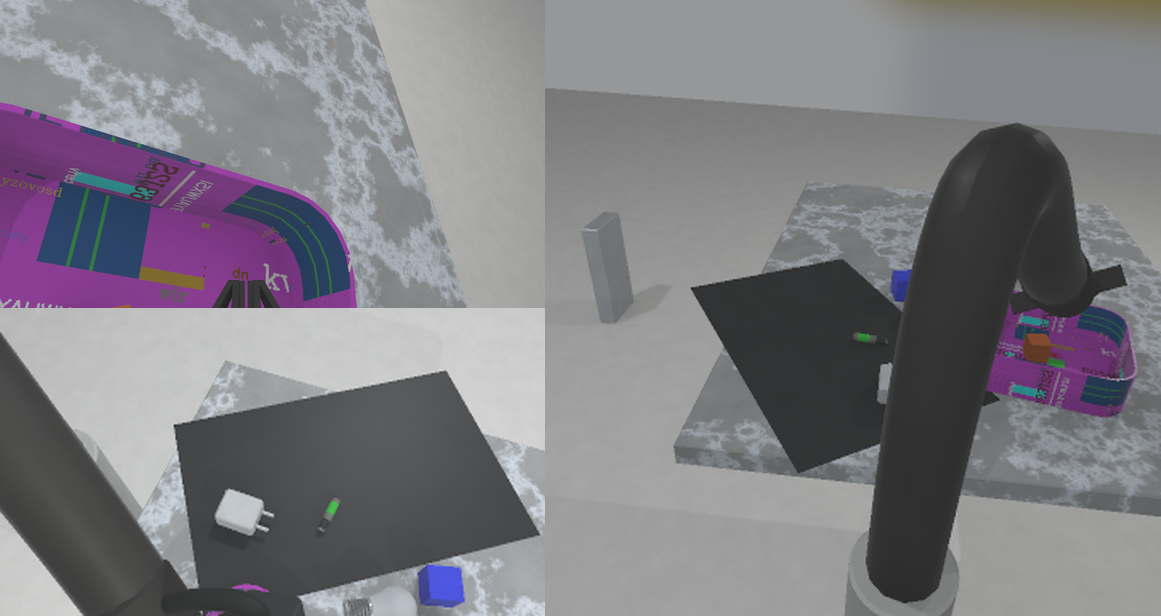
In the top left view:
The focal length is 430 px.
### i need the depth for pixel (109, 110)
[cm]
Around 23.5cm.

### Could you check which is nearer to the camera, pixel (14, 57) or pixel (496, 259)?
Pixel (14, 57).

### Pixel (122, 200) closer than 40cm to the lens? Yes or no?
Yes.

